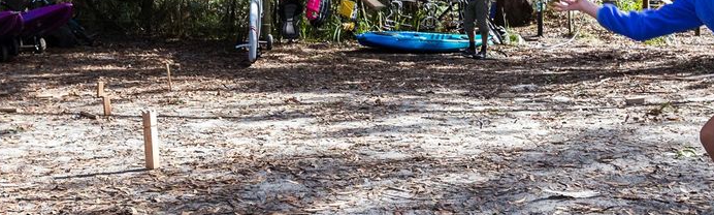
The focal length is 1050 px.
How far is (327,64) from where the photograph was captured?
13277 mm

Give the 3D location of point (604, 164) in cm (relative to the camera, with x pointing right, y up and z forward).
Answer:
(140, -32, 596)

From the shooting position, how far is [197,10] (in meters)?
17.1

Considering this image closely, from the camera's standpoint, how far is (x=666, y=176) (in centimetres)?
557

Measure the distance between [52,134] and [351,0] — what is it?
910cm

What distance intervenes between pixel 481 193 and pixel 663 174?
1113 mm

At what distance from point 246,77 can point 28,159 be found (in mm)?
5565

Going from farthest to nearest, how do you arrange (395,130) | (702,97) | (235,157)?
(702,97)
(395,130)
(235,157)

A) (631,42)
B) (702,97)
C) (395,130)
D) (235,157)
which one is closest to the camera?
(235,157)

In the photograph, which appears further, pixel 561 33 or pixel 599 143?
pixel 561 33

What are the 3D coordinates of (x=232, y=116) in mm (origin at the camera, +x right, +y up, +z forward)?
(-1004, -71, 8486)

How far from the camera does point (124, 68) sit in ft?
42.8

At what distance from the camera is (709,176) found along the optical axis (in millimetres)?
5547

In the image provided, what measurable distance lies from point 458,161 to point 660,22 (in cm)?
254

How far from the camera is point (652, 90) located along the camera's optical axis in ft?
33.2

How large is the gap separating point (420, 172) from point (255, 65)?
25.0ft

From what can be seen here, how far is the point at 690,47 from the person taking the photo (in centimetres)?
1584

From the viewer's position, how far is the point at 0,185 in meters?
5.60

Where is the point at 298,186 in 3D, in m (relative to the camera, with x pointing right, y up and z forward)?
(-0.30, -0.41, 5.45)

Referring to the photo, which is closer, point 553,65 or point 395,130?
point 395,130

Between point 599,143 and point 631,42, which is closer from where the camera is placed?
point 599,143

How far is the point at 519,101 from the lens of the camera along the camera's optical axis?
9.34 m

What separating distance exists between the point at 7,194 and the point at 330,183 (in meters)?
1.65
